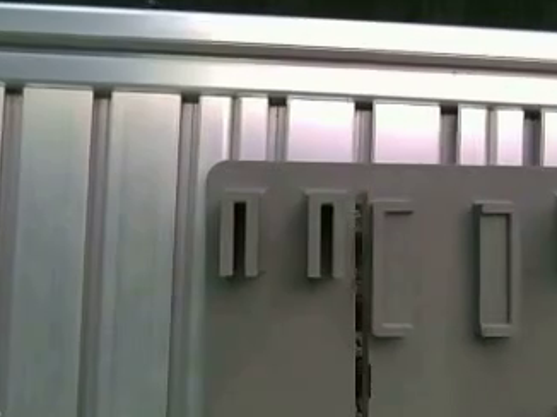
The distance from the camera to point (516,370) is 0.299 m.
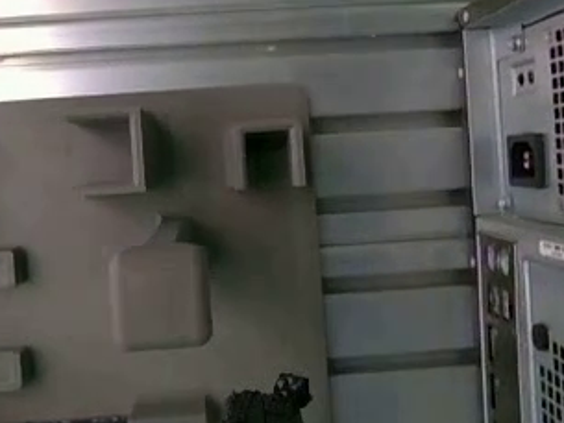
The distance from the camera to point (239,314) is 0.359 m.
